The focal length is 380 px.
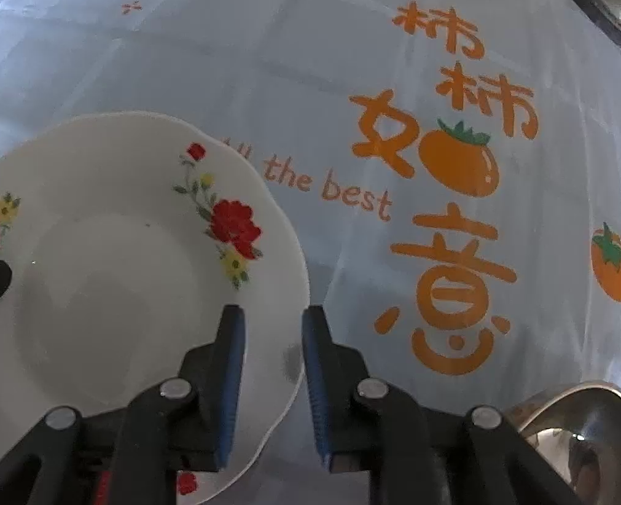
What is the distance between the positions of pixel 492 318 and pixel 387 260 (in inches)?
2.72

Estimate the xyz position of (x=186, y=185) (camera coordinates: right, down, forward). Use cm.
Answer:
(-5.3, -2.8, 15.2)

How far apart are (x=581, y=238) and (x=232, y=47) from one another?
27.3 cm

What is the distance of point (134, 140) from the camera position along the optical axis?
0.485 feet

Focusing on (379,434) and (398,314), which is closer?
(379,434)

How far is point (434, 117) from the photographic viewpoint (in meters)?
0.222

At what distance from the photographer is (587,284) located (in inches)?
7.91

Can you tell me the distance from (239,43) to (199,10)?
0.177 feet

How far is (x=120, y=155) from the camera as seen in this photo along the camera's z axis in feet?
0.490

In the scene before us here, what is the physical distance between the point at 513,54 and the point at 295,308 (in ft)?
0.951

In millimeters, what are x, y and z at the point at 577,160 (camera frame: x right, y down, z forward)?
(210, -65, 231)

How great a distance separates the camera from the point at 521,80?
0.813ft

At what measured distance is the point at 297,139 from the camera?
20.5 cm

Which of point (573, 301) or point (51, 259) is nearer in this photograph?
point (51, 259)

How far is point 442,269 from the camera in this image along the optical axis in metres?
0.191

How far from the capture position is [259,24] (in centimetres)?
23.2

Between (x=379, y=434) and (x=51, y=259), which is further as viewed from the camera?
(x=51, y=259)
